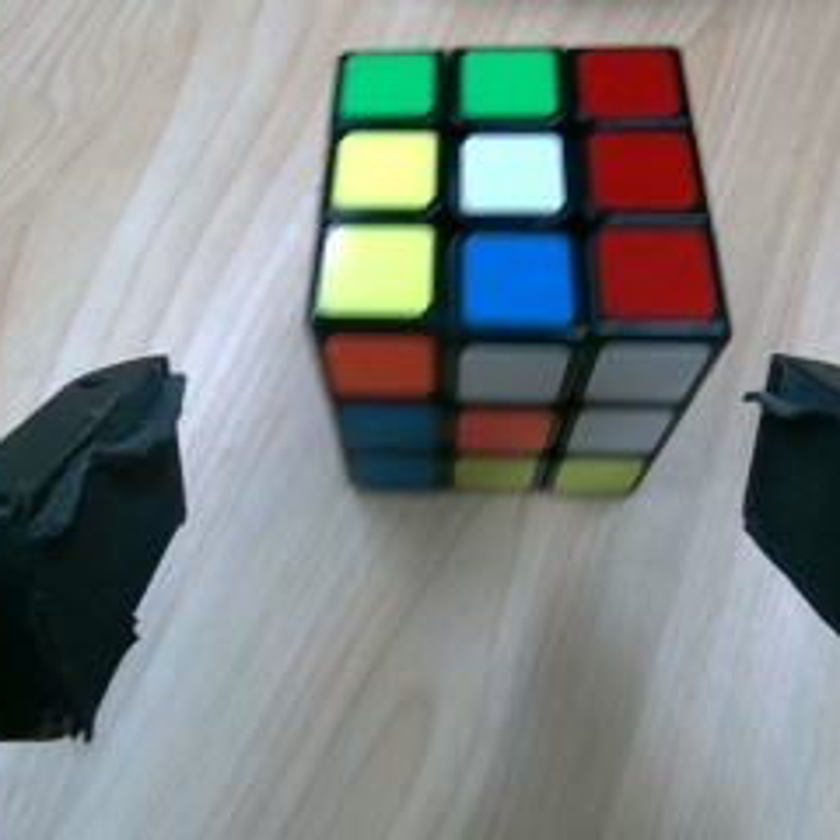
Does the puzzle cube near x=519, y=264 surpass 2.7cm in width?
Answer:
Yes
